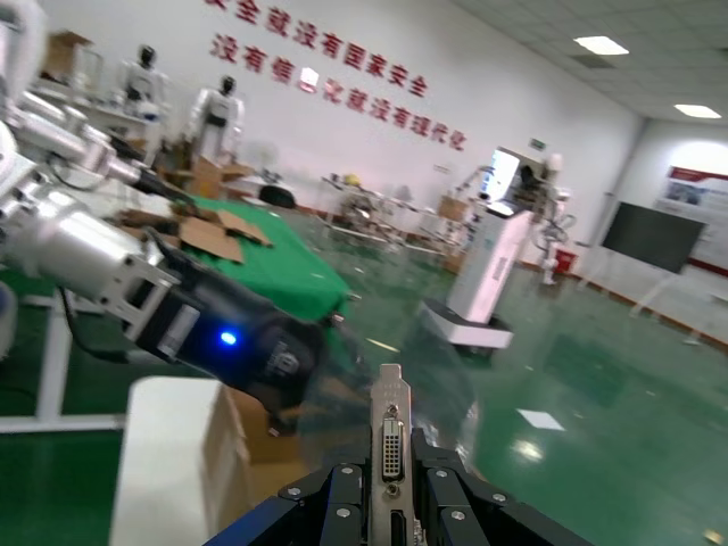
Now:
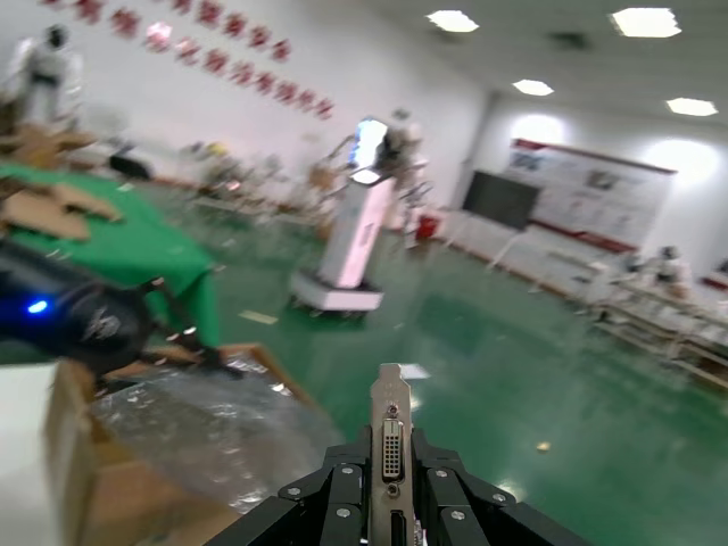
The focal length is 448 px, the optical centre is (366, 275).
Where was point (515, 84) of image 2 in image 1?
[676, 107]
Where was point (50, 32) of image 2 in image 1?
[223, 81]
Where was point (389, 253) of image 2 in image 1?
[523, 289]
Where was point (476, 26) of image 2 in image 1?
[626, 51]
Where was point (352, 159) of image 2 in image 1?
[483, 191]
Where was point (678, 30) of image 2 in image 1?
out of view
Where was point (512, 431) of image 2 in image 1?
[668, 510]
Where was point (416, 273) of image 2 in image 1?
[549, 312]
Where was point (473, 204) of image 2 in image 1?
[617, 239]
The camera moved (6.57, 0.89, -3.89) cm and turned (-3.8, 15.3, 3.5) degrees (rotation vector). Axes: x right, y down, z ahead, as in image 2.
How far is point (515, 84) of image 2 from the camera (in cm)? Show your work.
Match in image 1: (676, 107)
Lens distortion: small
Without the rotation = (676, 107) rotated by (3.8, -15.3, -3.5) degrees = (519, 83)
Disparity in x = 519 − 515 = 4 px, too small to triangulate
Estimated depth ≈ 789.9 cm
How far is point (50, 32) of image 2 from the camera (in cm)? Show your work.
Match in image 1: (223, 81)
Lens distortion: small
Without the rotation = (223, 81) rotated by (3.8, -15.3, -3.5) degrees = (51, 28)
Disparity in y = 28 − 32 = -4 px, too small to triangulate
Estimated depth ≈ 461.6 cm
